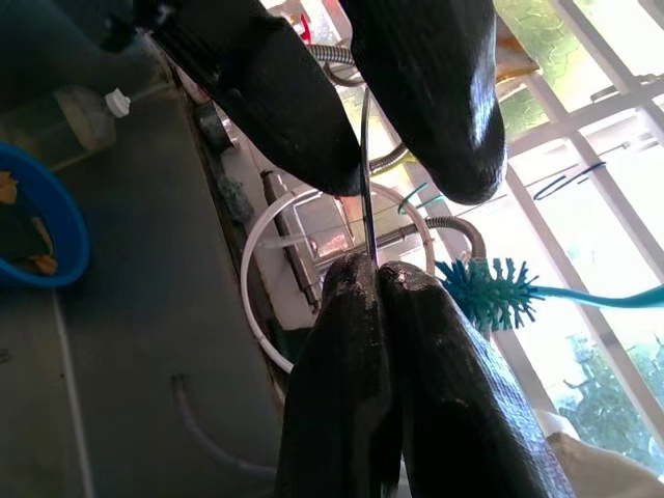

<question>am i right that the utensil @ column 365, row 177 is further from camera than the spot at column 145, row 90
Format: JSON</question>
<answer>{"estimate": false}</answer>
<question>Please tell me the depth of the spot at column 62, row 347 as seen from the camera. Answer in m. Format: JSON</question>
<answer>{"estimate_m": 0.474}</answer>
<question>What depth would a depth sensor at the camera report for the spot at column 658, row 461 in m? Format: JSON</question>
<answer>{"estimate_m": 0.443}</answer>
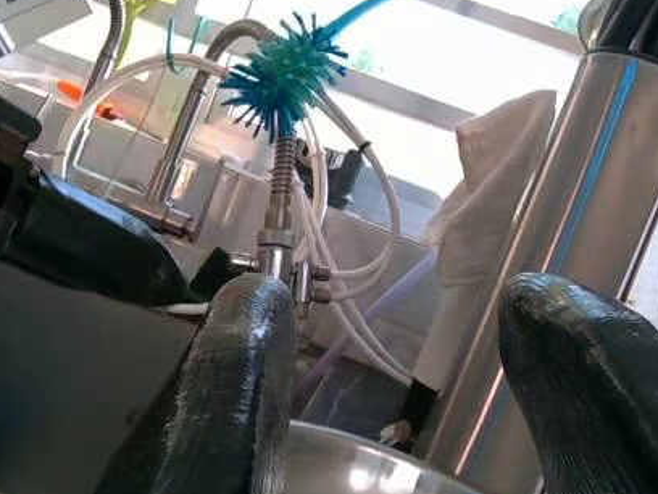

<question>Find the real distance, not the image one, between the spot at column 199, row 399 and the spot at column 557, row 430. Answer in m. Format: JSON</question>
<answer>{"estimate_m": 0.047}</answer>
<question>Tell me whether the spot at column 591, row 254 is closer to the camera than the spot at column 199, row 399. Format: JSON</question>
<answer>{"estimate": false}</answer>
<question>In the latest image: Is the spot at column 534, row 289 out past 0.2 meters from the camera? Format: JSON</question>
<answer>{"estimate": false}</answer>
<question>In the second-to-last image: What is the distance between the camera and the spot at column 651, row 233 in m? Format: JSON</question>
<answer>{"estimate_m": 0.511}</answer>
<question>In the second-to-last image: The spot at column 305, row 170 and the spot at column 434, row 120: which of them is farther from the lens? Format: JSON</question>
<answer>{"estimate": "spot at column 305, row 170"}</answer>
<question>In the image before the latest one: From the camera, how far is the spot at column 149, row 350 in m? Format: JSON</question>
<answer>{"estimate_m": 0.462}</answer>
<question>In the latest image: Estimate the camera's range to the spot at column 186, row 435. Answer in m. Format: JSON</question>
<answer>{"estimate_m": 0.061}</answer>
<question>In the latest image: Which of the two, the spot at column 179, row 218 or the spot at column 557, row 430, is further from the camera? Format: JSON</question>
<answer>{"estimate": "spot at column 179, row 218"}</answer>
